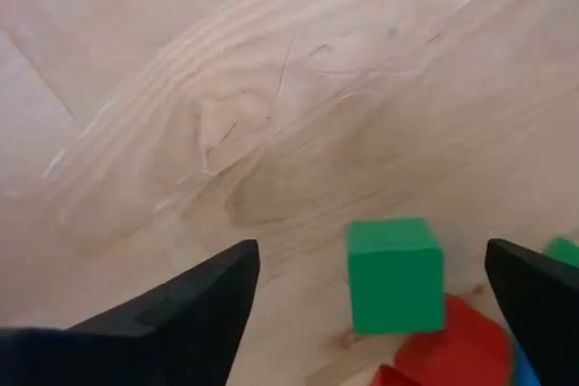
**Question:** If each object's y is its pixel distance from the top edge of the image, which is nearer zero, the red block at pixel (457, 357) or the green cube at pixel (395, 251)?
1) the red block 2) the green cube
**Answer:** 2)

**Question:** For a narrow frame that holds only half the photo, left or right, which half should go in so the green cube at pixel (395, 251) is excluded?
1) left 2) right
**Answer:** 1)

